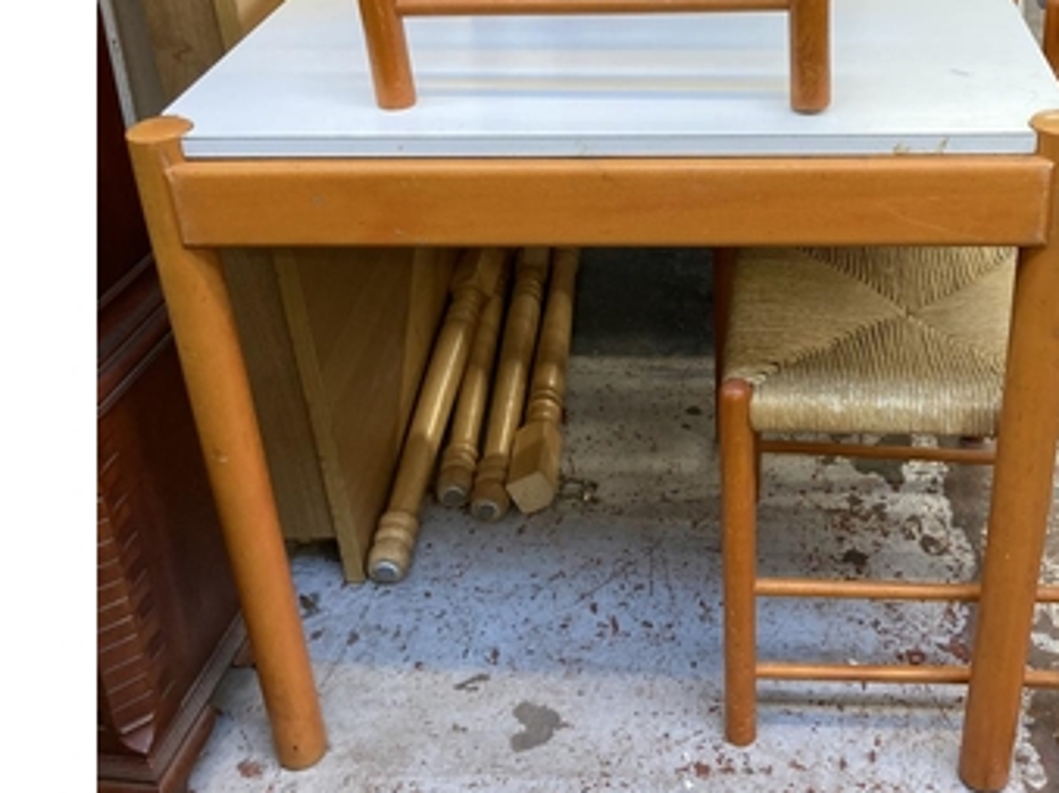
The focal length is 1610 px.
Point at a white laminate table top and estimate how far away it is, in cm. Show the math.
Pixel: (651, 67)
Opposite edges: (170, 110), (1019, 17)
Apparent size = √((1019 - 170)² + (110 - 17)²) = 854 px
Real size ≈ 75.9 cm
Depth = focal length × real size / apparent size = 1610 × 75.9 / 854 = 143.1 cm
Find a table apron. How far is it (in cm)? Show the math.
Pixel: (610, 198)
Opposite edges: (173, 198), (1048, 198)
Apparent size = 1048 - 173 = 875 px
Real size ≈ 71.3 cm
Depth = focal length × real size / apparent size = 1610 × 71.3 / 875 = 131.2 cm
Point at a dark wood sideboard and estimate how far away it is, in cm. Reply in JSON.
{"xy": [148, 522], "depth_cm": 153.3}
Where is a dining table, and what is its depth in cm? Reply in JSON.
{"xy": [635, 176], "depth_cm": 130.0}
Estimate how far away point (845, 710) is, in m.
1.661
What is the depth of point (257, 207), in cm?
133.3
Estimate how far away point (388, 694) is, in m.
1.693
